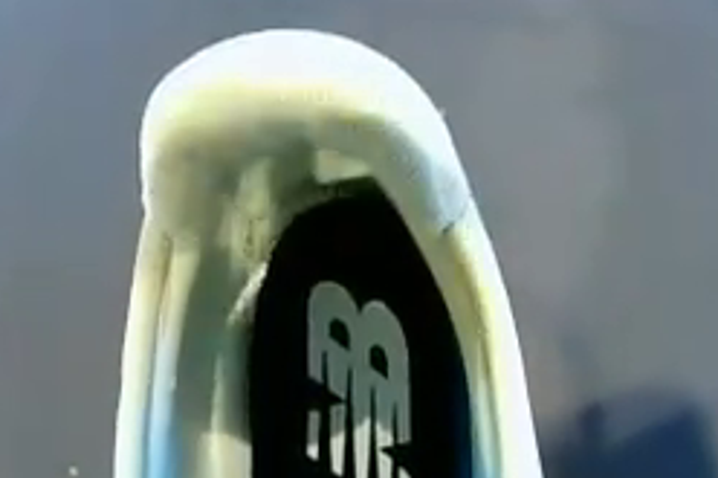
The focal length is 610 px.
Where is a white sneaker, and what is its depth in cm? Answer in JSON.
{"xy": [322, 343], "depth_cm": 12.7}
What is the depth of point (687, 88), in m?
0.200
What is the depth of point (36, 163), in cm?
20.3
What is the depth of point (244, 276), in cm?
11.7
